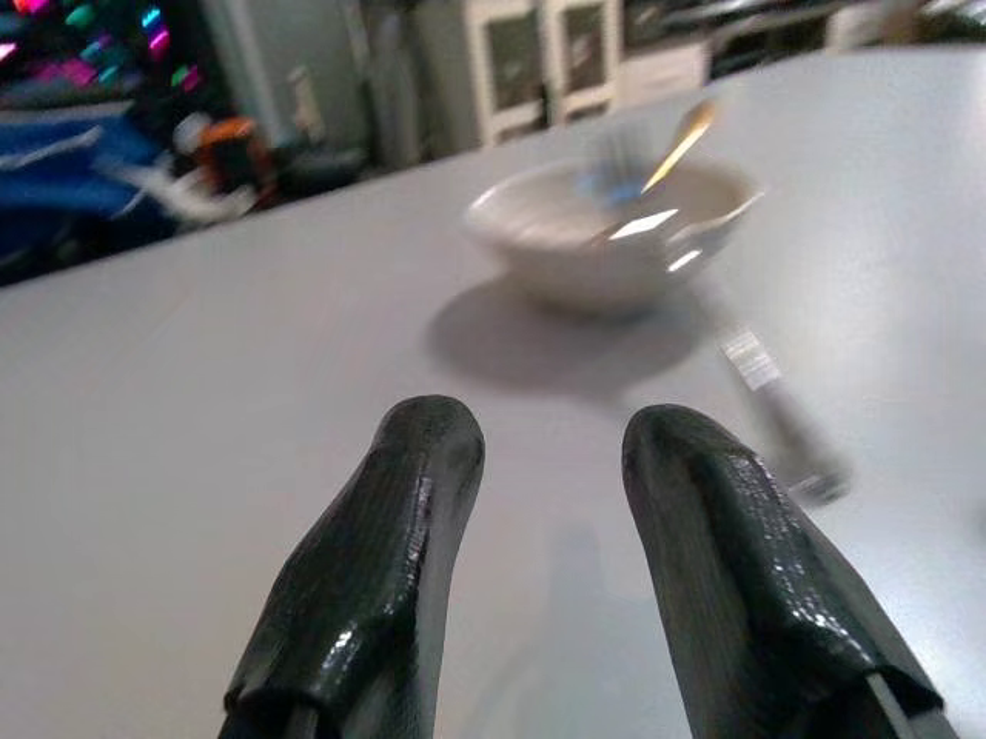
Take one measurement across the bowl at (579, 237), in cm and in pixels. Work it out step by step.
Physical size ≈ 13.2 cm
Endpoints: (471, 236), (726, 239)
Size in pixels = √((726 - 471)² + (239 - 236)²) = 255 px
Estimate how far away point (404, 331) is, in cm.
37.8
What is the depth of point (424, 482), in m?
0.073
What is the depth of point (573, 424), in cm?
28.3
